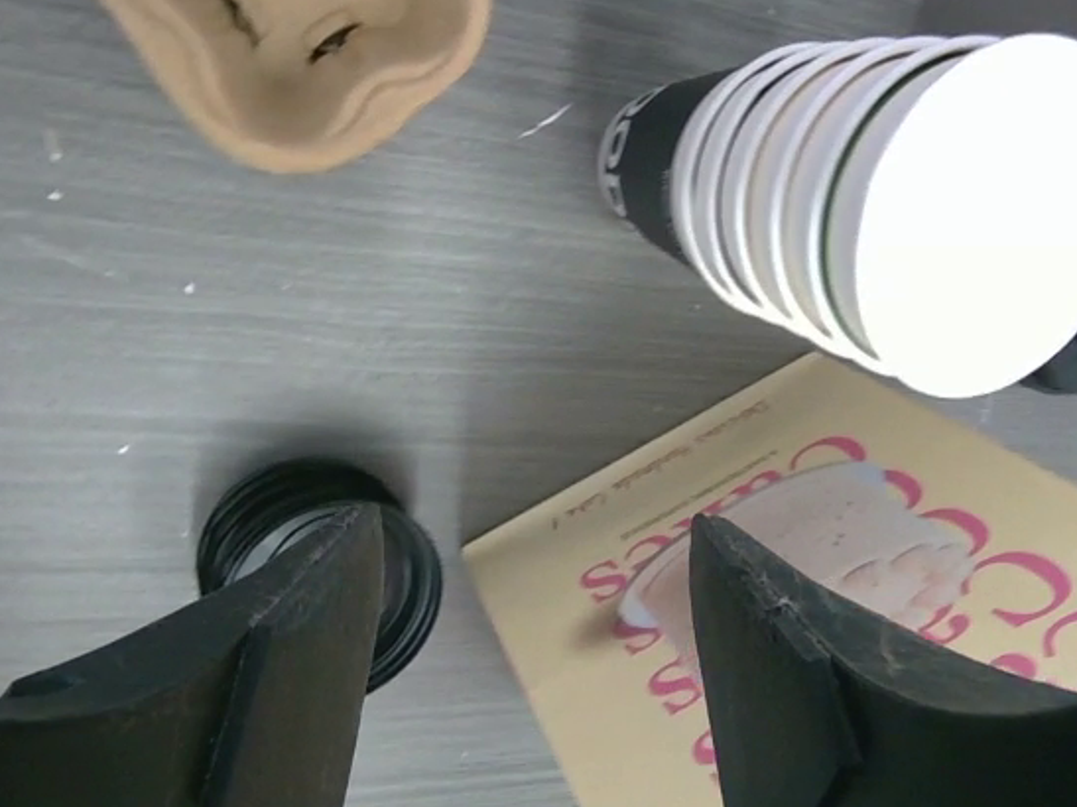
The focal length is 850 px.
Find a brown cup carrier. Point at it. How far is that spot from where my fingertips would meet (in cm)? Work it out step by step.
Where the fingertips would meet: at (532, 527), depth ≈ 14.9 cm
Brown cup carrier: at (300, 44), depth ≈ 28.6 cm
Ahead = object depth − fingertip depth = 28.6 − 14.9 = 13.7 cm
Right of the fingertips ≈ -8.1 cm
Down from the fingertips ≈ -14.6 cm
Total distance = √(ahead² + right² + down²) = √(13.7² + (-8.1)² + (-14.6)²) = 21.6 cm
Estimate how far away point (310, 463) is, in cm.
35.8
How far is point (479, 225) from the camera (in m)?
0.363
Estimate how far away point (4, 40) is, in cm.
29.0
